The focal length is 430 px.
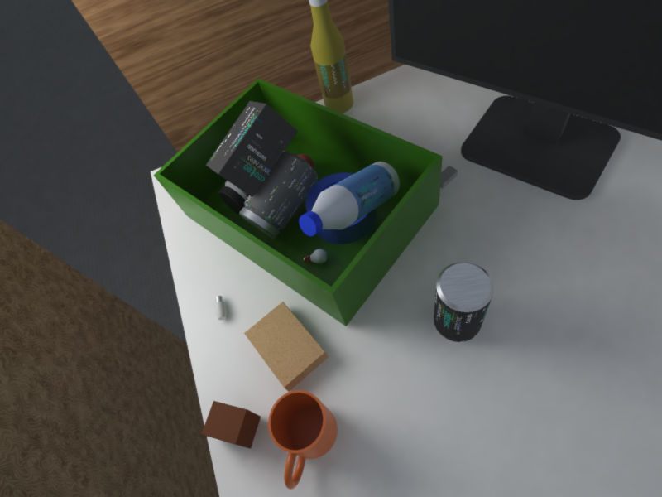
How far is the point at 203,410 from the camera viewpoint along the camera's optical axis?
61.2cm

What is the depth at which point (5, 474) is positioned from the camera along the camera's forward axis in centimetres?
62.3

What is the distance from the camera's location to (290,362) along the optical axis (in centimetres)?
59.8

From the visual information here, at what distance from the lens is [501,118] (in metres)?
0.77

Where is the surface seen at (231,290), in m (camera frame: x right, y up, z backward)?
(-0.165, -0.069, -0.703)

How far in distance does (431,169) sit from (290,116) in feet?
1.04

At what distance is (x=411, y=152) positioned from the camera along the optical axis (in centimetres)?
64.1

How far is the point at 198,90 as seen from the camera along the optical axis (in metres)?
1.15

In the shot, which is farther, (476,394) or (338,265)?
(338,265)

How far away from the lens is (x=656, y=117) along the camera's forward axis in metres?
0.58

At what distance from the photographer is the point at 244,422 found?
0.54m

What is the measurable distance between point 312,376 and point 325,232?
0.22 meters

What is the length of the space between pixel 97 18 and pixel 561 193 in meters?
1.01

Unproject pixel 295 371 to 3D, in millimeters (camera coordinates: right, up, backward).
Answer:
(-50, -170, -590)

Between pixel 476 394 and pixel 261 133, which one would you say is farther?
pixel 261 133

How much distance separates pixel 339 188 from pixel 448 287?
0.19 m

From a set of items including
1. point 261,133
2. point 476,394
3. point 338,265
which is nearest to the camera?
point 476,394

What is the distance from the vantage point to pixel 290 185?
0.67 metres

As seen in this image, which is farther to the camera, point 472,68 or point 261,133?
point 472,68

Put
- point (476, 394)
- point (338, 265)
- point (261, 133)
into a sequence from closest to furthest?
point (476, 394)
point (261, 133)
point (338, 265)

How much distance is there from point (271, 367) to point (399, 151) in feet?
1.23

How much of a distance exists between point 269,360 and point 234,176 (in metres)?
0.27

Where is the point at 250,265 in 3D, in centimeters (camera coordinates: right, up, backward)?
(-13.7, -2.9, -72.1)
